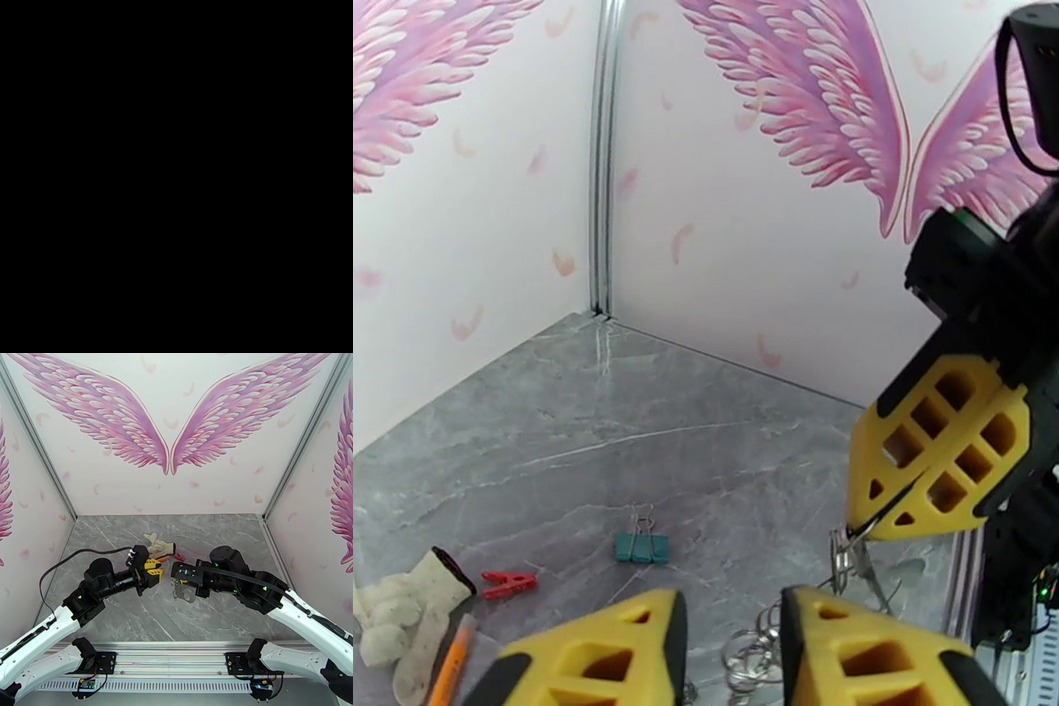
the teal binder clip seen at <636, 545> offset from the gripper tips along pointing direction ... 10.1 inches.
the teal binder clip seen at <636, 545> horizontal side vs hand ... Left.
